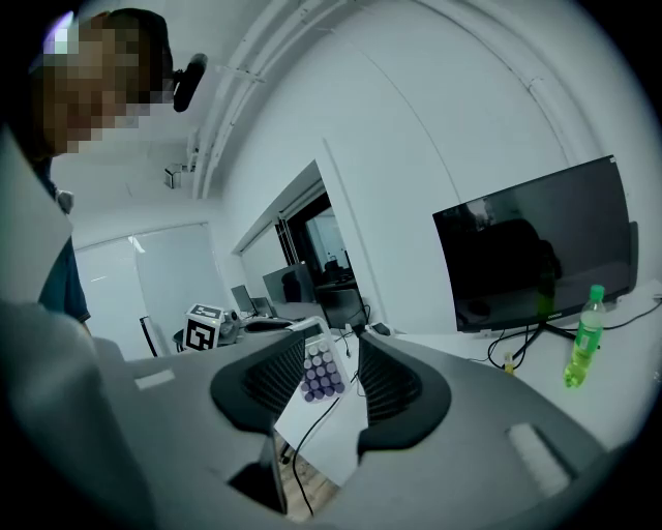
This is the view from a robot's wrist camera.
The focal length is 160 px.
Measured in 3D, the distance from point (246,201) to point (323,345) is 1782mm.
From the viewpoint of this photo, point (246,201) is 1559mm away.
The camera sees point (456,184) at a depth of 464mm.
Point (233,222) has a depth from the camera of 1978mm.
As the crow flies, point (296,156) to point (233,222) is 1550mm.
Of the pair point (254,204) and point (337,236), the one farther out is point (254,204).
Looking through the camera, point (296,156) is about 949mm away.
